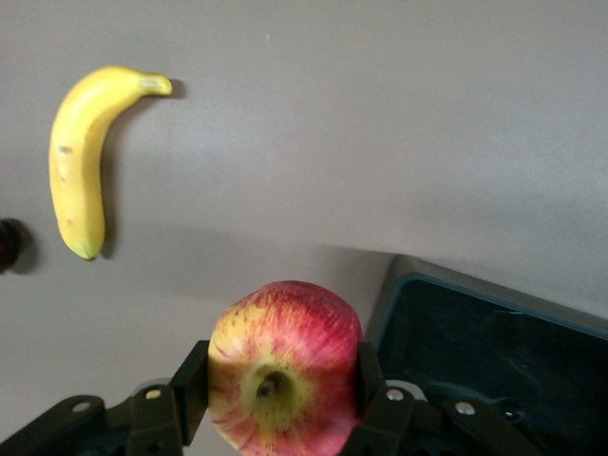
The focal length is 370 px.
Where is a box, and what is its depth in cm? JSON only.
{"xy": [475, 352], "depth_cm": 33.7}
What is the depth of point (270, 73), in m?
0.324
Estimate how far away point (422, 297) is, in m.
0.336
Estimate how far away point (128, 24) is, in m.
0.336
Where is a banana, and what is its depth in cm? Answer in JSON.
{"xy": [77, 161], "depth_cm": 32.9}
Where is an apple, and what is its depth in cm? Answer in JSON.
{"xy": [286, 361], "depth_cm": 13.2}
